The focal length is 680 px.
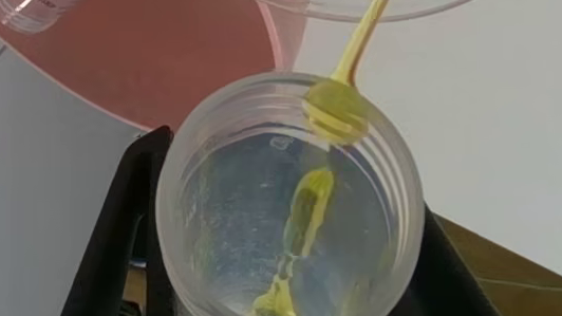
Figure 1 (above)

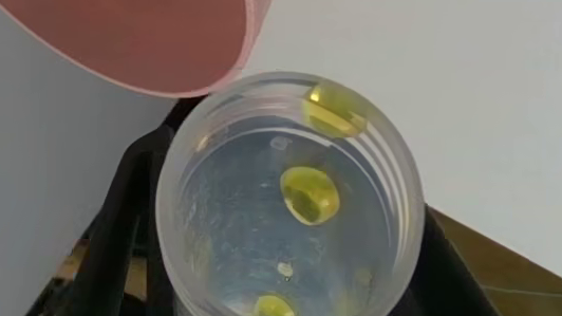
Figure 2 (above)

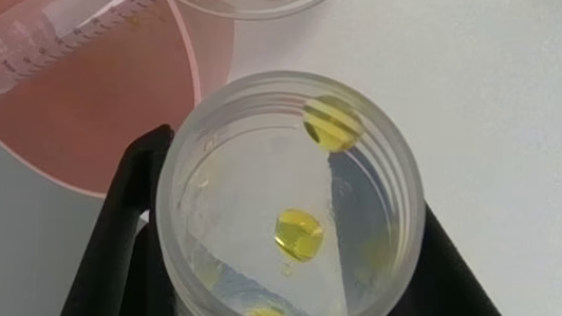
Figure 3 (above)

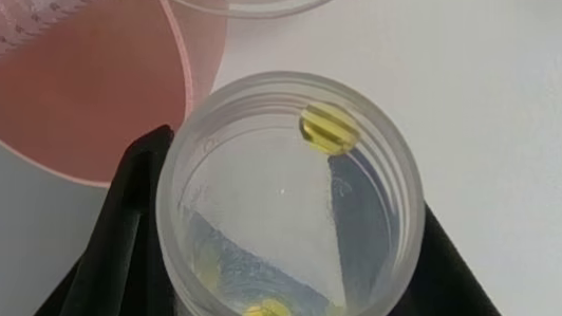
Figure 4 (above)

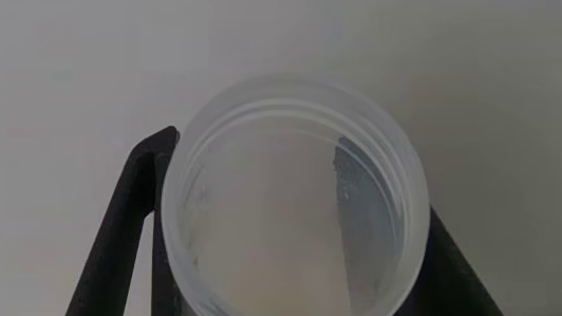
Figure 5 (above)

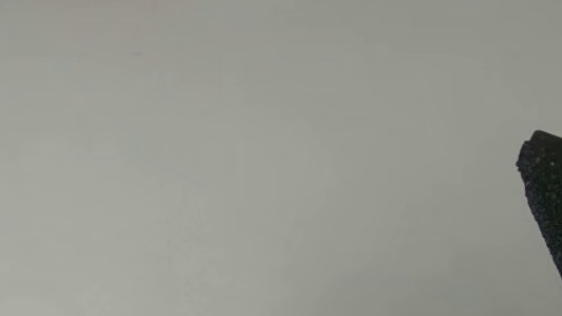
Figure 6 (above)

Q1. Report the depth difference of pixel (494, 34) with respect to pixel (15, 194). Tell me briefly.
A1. 5.2cm farther.

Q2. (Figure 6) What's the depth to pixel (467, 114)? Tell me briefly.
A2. Approximately 31.3cm.

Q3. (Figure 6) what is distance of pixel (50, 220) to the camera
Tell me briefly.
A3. Depth: 28.8cm.

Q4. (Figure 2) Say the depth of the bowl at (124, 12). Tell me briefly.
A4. Maybe 28.5cm.

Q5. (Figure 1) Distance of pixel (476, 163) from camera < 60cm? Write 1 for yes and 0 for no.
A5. 1

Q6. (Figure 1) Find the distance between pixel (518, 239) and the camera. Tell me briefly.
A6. Pixel (518, 239) sits about 36.7cm away.

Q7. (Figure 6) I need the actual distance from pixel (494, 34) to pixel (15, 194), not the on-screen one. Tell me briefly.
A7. I get 24.5cm.

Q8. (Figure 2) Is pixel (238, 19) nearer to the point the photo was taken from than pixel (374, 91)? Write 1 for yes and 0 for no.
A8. 1

